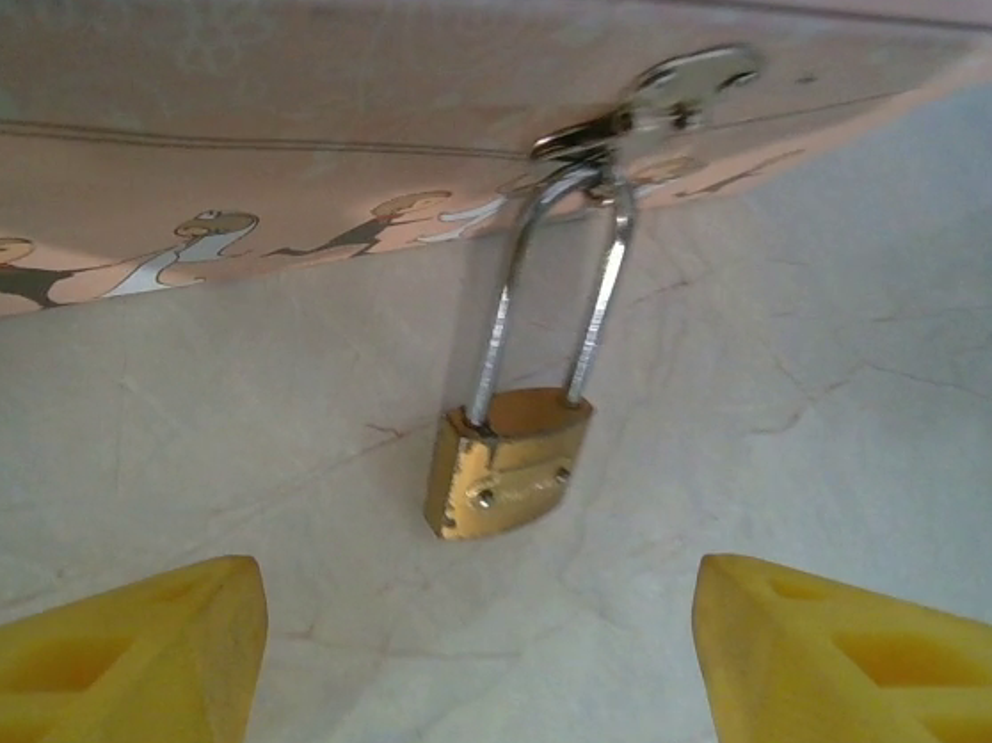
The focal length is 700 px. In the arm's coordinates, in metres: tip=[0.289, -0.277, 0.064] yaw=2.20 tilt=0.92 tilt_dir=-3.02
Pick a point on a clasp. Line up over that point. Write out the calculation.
Clasp: pixel (680, 80)
Spot straight below the gripper: (353, 586)
Offset right in the image ≈ 0.008 m
Offset up in the image ≈ 0.061 m
Image right, in the arm's axes = (cos(yaw), sin(yaw)) = (cos(2.20), sin(2.20)) = (-0.589, 0.808)
Image up, in the arm's axes = (-sin(yaw), cos(yaw)) = (-0.808, -0.589)
Move = offset right × image right + offset up × image up = 0.008 × (-0.589, 0.808) + 0.061 × (-0.808, -0.589) = (-0.054, -0.029) m
New position = tip + move = (0.289, -0.277) + (-0.054, -0.029) = (0.235, -0.306) m
Distance to move = √((-0.054)² + (-0.029)²) = 0.061 m
Lined up before the move (within 0.02 m)? 0.061 ≥ 0.02, so no
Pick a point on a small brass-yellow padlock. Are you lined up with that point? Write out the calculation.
Small brass-yellow padlock: pixel (511, 468)
Spot straight below the gripper: (353, 586)
Offset right in the image ≈ 0.021 m
Offset up in the image ≈ 0.020 m
Image right, in the arm's axes = (cos(yaw), sin(yaw)) = (cos(2.20), sin(2.20)) = (-0.589, 0.808)
Image up, in the arm's axes = (-sin(yaw), cos(yaw)) = (-0.808, -0.589)
Move = offset right × image right + offset up × image up = 0.021 × (-0.589, 0.808) + 0.020 × (-0.808, -0.589) = (-0.029, 0.005) m
New position = tip + move = (0.289, -0.277) + (-0.029, 0.005) = (0.260, -0.272) m
Distance to move = √((-0.029)² + 0.005²) = 0.029 m
Lined up (within 0.02 m)? 0.029 ≥ 0.02, so no
